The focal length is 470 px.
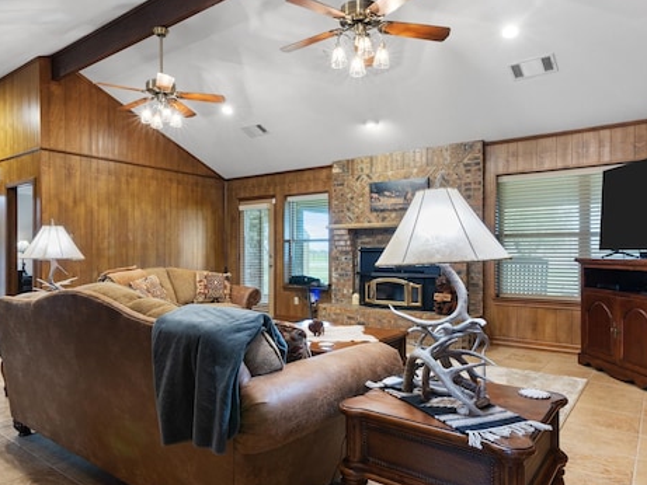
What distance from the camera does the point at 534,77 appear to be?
485cm

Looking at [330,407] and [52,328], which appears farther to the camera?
[52,328]

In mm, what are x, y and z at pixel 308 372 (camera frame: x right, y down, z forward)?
(-65, 525, 1868)

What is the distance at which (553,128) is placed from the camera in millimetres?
5508

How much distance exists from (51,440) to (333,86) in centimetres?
465

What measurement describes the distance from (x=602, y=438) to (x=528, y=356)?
232cm

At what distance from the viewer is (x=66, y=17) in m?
4.73

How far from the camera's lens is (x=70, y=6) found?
4435 mm

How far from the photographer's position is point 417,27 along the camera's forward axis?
3.22 metres

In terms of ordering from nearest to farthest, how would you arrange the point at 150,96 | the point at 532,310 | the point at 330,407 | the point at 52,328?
the point at 330,407
the point at 52,328
the point at 150,96
the point at 532,310

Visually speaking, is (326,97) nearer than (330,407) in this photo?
No

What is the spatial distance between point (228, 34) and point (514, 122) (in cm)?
341

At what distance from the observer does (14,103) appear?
642 centimetres

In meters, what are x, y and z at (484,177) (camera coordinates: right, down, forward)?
(2.02, -0.82, 6.00)

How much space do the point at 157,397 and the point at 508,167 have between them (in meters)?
5.30

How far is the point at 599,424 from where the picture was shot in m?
3.26

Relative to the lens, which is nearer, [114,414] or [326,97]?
[114,414]

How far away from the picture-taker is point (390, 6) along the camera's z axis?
3.08 metres

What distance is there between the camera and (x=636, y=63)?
444 centimetres

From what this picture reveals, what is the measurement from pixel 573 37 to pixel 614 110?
1.20 m

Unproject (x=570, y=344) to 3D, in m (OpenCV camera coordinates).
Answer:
(2.82, 1.17, 5.48)

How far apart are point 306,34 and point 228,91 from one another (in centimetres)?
176

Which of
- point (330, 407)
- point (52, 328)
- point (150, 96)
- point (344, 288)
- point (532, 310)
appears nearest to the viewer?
point (330, 407)
